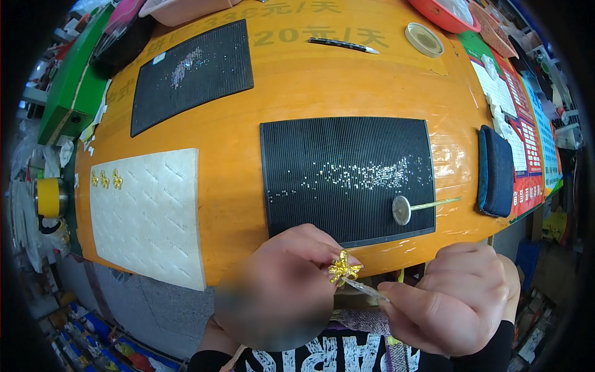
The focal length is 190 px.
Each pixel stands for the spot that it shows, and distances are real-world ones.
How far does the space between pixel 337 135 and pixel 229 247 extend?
0.168 m

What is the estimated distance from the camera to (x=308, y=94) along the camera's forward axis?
192 millimetres

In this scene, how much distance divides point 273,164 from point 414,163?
6.18 inches

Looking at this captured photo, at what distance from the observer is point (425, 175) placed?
0.187m

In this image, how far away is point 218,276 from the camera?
20.0 cm

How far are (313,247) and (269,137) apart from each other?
122 mm

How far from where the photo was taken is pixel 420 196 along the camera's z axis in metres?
0.188

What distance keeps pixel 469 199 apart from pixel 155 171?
16.60 inches

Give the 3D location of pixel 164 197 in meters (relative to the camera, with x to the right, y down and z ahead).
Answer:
(-0.156, 0.004, 0.186)

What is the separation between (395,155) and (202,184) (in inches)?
8.58

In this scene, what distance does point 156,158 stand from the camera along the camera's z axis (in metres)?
0.184

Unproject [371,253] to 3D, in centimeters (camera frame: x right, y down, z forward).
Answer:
(8.3, 6.6, 19.6)

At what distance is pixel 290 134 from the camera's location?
0.190 meters

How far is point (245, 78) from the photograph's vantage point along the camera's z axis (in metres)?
0.186

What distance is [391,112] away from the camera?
0.627 feet

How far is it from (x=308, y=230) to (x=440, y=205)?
0.605 ft

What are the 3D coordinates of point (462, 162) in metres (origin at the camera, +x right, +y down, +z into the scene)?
(0.229, -0.045, 0.189)

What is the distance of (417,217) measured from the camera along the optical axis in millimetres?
190
